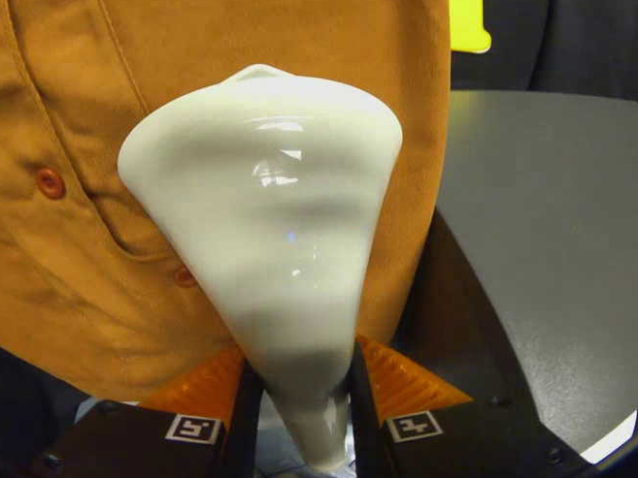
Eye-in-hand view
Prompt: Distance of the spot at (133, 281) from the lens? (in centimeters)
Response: About 14.2 centimeters.

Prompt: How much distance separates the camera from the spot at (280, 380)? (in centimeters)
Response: About 11.1 centimeters.

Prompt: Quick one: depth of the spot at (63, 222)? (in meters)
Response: About 0.110 meters.

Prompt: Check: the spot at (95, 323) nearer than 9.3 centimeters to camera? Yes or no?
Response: No.

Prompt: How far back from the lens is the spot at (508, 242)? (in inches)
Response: About 5.7 inches.

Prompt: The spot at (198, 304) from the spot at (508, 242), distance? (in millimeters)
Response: About 170 millimeters.

